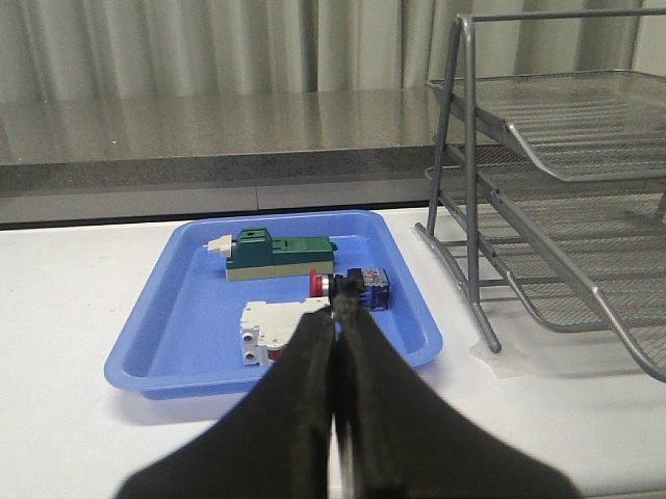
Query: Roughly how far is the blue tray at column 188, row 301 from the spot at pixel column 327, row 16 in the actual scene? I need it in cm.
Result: approx. 93.6 cm
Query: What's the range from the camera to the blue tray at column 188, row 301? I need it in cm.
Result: approx. 52.8 cm
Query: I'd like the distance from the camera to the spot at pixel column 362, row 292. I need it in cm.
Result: approx. 47.9 cm
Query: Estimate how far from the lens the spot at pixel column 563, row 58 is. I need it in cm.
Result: approx. 134.9 cm
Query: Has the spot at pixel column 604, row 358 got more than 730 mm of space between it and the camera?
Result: no
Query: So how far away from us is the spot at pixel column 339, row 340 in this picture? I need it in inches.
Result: approx. 4.3 in
